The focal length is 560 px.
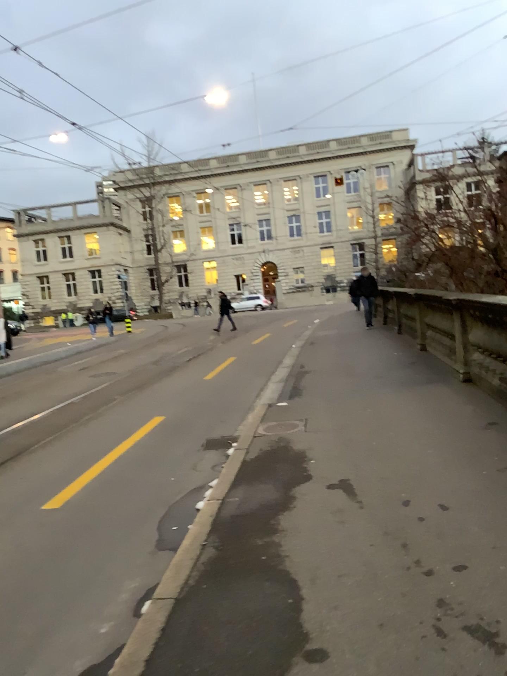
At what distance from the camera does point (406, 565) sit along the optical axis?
2.81m

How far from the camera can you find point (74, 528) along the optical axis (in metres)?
4.11

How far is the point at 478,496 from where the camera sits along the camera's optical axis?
139 inches

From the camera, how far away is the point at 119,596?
10.1ft

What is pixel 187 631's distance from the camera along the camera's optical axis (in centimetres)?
250

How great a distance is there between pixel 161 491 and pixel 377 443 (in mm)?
1891

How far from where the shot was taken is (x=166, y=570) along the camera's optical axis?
10.0 ft

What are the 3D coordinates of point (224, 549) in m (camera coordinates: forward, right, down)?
(3.30, -0.16, 1.29)

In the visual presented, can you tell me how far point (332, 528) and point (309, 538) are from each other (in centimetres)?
18

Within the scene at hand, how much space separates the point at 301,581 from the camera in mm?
2822

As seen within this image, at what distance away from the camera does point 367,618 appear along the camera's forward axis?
2.43 meters

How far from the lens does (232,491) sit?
167 inches

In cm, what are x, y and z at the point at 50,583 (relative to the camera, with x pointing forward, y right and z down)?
(333, -121, 151)

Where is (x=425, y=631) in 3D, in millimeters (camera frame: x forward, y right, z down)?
(2297, 710, 1235)
